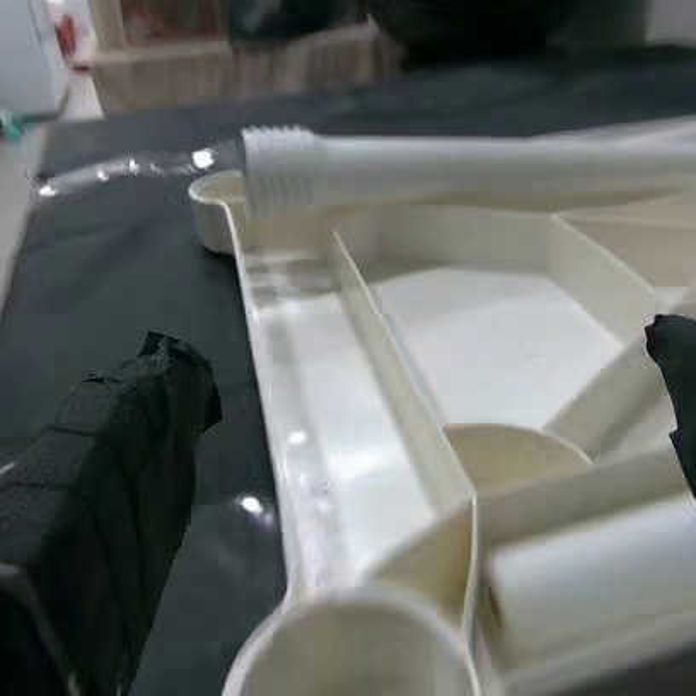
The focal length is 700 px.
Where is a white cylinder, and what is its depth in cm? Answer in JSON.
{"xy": [570, 589], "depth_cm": 16.7}
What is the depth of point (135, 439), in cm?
7.9
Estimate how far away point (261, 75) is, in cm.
123.5
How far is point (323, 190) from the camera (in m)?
0.36
